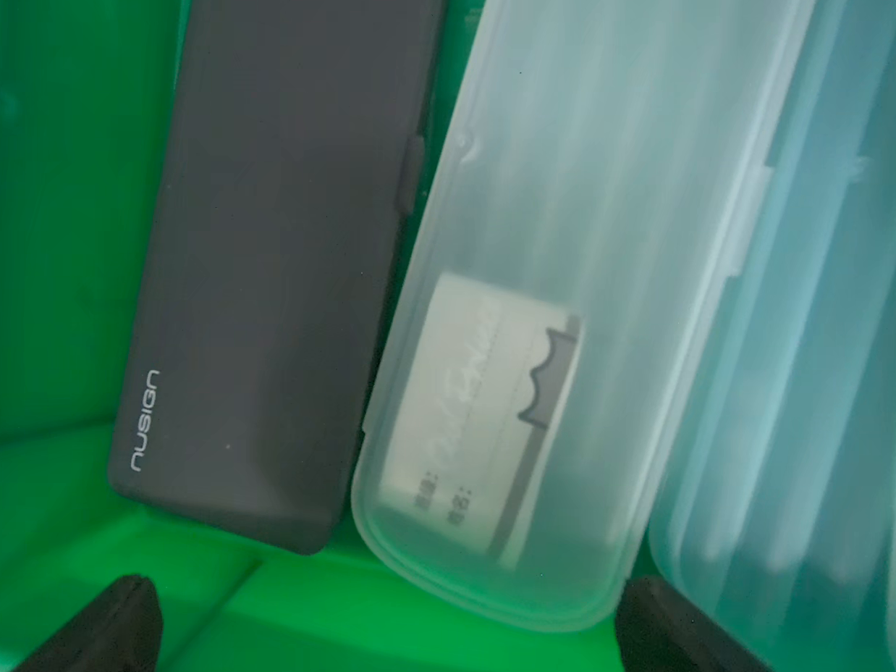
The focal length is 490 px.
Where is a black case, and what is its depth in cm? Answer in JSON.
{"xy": [316, 14], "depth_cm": 12.9}
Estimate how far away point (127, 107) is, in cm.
14.6
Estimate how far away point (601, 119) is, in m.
0.121
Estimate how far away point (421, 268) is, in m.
0.131
